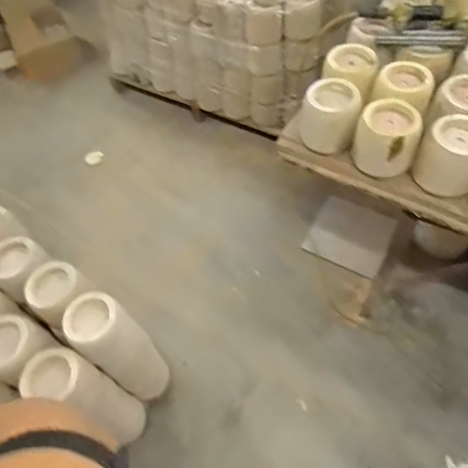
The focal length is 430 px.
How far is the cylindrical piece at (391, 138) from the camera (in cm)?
92.5
